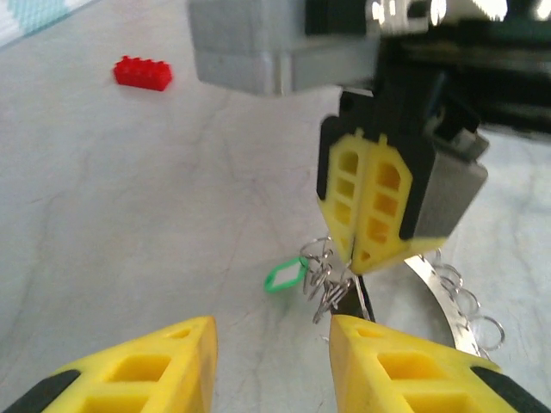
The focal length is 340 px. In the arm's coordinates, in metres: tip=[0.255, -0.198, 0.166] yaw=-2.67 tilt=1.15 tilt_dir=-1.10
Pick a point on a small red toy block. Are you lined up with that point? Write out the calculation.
Small red toy block: at (134, 72)
Spot straight below the gripper: below the image
Error right in the image ≈ -0.166 m
Error up in the image ≈ 0.355 m
Image right, in the arm's axes = (cos(yaw), sin(yaw)) = (cos(-2.67), sin(-2.67)) = (-0.891, -0.454)
Image up, in the arm's axes = (-sin(yaw), cos(yaw)) = (0.454, -0.891)
Move = error right · image right + error up · image up = -0.166 · (-0.891, -0.454) + 0.355 · (0.454, -0.891) = (0.309, -0.241) m
New position = tip + move = (0.255, -0.198) + (0.309, -0.241) = (0.564, -0.439) m
Length of the move = √(0.309² + (-0.241)²) = 0.392 m
Lined up (within 0.02 m)? 0.392 ≥ 0.02, so no
